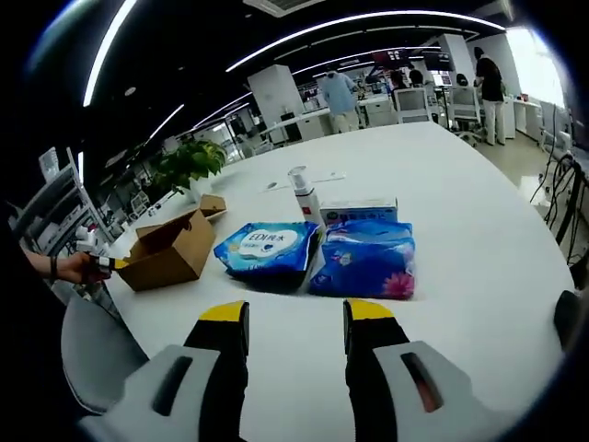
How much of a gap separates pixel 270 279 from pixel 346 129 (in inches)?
107.14

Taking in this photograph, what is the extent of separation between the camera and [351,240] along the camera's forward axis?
21.7cm

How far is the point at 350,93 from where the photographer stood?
2.211 meters

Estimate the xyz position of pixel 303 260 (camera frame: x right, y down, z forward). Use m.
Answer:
(0.010, 0.055, 0.246)

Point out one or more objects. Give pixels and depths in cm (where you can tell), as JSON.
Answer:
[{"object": "white carton", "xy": [359, 210], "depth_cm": 26.4}, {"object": "grey chair", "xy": [92, 359]}, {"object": "white pump bottle", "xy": [301, 193], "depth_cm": 31.0}]

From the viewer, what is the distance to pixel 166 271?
34.7cm

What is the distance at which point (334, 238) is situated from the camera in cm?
23.9

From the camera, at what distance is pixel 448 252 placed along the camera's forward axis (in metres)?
0.206

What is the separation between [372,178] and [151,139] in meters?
6.687

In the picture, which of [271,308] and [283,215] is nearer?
[271,308]

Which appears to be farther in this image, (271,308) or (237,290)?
(237,290)

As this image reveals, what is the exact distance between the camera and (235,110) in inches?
206.97

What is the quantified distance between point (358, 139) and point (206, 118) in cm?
596.0

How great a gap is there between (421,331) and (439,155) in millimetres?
504

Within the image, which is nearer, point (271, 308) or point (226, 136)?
point (271, 308)

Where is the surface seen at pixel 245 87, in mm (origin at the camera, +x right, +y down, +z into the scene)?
(-1540, -3999, 4841)

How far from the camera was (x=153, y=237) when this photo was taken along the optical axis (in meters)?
0.497

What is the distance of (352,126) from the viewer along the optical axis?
2479 millimetres
